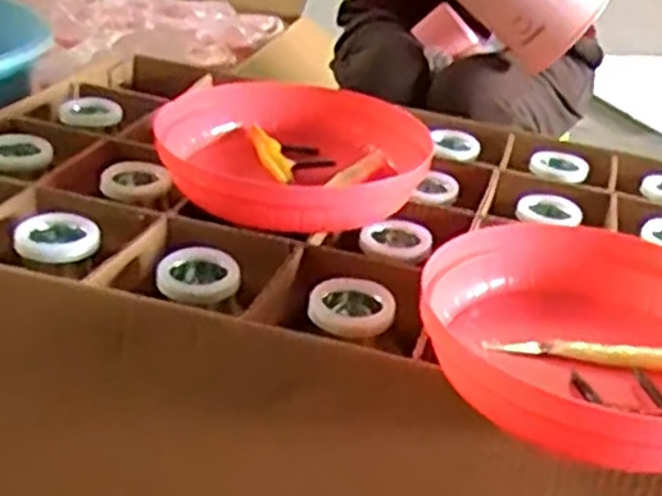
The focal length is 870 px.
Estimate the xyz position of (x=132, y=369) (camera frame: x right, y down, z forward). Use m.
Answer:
(-0.144, 0.089, 0.647)

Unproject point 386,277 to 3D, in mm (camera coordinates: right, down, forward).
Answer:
(43, 22, 663)

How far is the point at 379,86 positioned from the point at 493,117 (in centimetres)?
14.3

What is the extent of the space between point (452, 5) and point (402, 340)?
26.41 inches

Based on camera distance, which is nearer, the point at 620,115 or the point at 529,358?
the point at 529,358

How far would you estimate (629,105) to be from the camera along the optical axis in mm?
2091

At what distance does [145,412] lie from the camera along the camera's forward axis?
0.68m

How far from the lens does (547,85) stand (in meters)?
1.15

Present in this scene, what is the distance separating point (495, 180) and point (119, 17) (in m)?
1.02

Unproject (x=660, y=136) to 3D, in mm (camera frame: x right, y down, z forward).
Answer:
(793, -269, 2051)

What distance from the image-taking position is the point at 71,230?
67.0 centimetres

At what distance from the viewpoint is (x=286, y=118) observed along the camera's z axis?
2.735 ft

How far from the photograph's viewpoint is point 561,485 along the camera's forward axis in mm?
551

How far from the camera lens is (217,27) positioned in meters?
1.60

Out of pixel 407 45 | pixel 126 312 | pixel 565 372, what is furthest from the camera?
pixel 407 45

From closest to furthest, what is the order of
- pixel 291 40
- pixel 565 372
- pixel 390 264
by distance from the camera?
1. pixel 565 372
2. pixel 390 264
3. pixel 291 40

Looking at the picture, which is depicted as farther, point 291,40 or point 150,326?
point 291,40

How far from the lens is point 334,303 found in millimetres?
627

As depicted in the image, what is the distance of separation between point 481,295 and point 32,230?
1.112 ft

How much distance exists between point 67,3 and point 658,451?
1.38 m

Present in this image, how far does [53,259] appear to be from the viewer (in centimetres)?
65.5

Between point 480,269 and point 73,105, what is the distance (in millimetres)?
480

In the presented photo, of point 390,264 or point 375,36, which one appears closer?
point 390,264
